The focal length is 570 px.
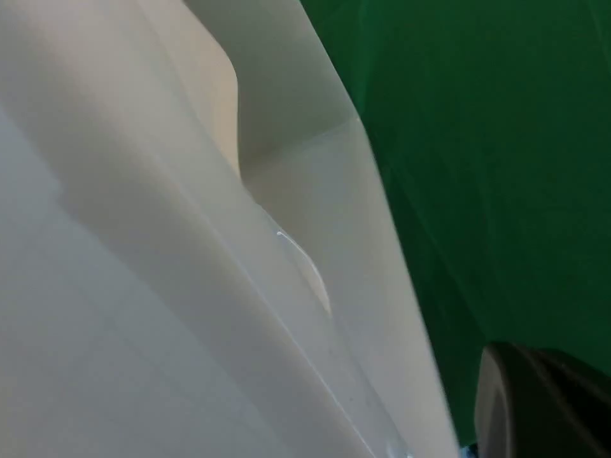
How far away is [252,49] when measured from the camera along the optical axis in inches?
22.18

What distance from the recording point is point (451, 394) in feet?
2.940

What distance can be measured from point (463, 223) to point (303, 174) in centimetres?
25.2

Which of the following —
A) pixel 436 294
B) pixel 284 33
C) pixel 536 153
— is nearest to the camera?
pixel 284 33

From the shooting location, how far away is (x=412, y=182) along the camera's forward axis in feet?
2.270

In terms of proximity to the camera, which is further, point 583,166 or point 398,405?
point 583,166

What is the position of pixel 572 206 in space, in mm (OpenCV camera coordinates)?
(331, -28, 710)

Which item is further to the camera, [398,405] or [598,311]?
[598,311]

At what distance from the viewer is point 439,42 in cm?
60.4

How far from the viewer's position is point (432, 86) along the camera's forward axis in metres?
0.628

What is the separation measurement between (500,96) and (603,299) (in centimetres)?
35.2

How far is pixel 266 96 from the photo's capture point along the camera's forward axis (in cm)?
59.0

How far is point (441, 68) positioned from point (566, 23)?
0.132 m

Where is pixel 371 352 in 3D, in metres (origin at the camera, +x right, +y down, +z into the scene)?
(0.042, 0.079, 0.365)

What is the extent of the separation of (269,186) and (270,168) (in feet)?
0.105

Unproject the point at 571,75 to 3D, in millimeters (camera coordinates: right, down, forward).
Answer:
(288, -167, 623)

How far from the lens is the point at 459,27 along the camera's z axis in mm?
595

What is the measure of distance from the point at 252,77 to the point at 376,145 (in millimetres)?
170

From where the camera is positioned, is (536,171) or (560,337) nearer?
(536,171)

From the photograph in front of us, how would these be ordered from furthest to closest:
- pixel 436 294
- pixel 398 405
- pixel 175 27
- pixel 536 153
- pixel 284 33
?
1. pixel 436 294
2. pixel 536 153
3. pixel 284 33
4. pixel 175 27
5. pixel 398 405

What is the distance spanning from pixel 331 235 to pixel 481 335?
0.445 metres

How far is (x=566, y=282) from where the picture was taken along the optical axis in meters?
0.774

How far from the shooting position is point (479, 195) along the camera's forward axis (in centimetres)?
70.1
